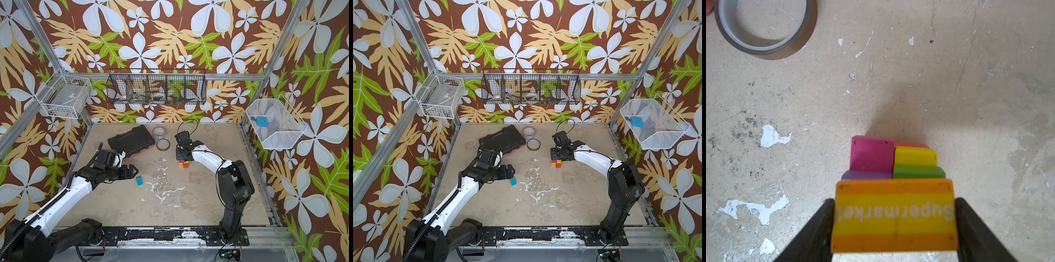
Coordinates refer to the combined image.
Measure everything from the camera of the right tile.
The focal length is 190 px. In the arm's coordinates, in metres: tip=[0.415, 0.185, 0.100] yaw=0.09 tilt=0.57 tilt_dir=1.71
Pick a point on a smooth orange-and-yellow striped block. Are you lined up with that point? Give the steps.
Smooth orange-and-yellow striped block: at (894, 221)
Where the gripper would land: (891, 210)
Error right in the image ≈ 0.002 m
Error up in the image ≈ -0.001 m
Image right, in the arm's axes = (cos(yaw), sin(yaw)) = (cos(0.09), sin(0.09)) = (0.996, 0.090)
Image up, in the arm's axes = (-sin(yaw), cos(yaw)) = (-0.090, 0.996)
Move = error right · image right + error up · image up = 0.002 · (0.996, 0.090) + (-0.001) · (-0.090, 0.996) = (0.002, -0.001) m
New position = tip + move = (0.415, 0.185) + (0.002, -0.001) = (0.417, 0.184) m
Length of the move = √(0.002² + (-0.001)²) = 0.002 m
Lined up (within 0.02 m)? 0.002 < 0.02, so yes
